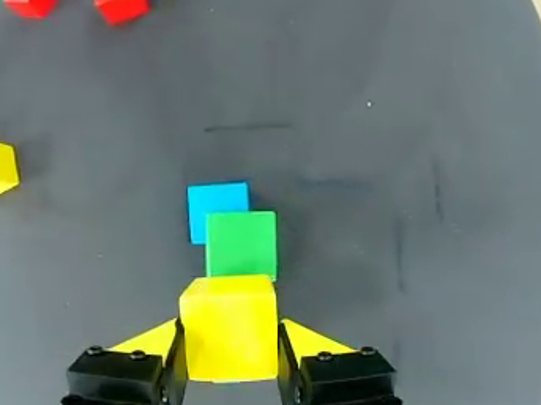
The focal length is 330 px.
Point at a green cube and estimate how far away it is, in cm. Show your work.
Pixel: (242, 237)
Endpoints: (207, 245), (276, 245)
Span in pixels = 276 - 207 = 69 px
Real span ~ 2.9 cm
Depth = focal length * real span / span in pixels = 330 * 2.9 / 69 = 13.9 cm
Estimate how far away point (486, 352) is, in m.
0.190
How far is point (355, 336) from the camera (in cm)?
19.4
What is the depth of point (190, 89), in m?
0.200
